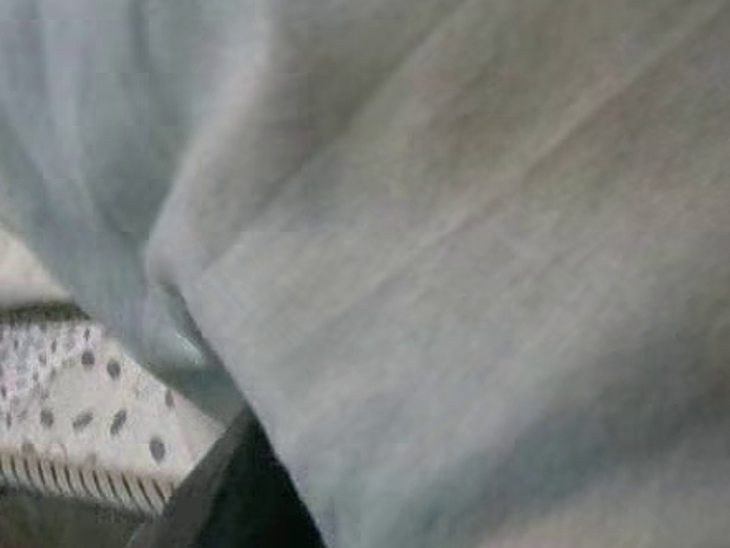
Pixel column 255, row 515 vs pixel column 105, row 437, which is nearer the lens?
A: pixel column 255, row 515
B: pixel column 105, row 437
Answer: A
depth of pixel column 68, row 414
A: 2 inches
B: 4 inches
C: 9 inches
Answer: C
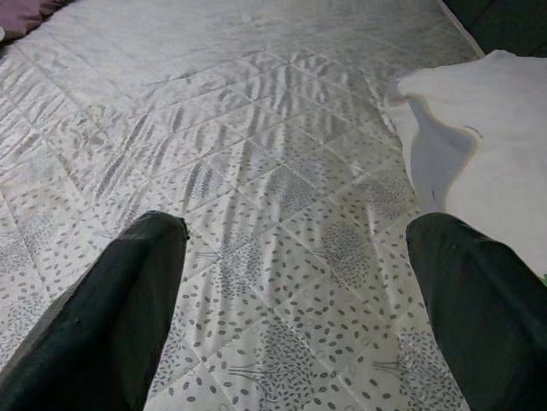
Pixel column 486, row 121 vs pixel column 430, row 109, which is nearer the lens?
A: pixel column 430, row 109
B: pixel column 486, row 121
Answer: B
depth of pixel column 327, row 25
A: 73 inches
B: 41 inches
Answer: B
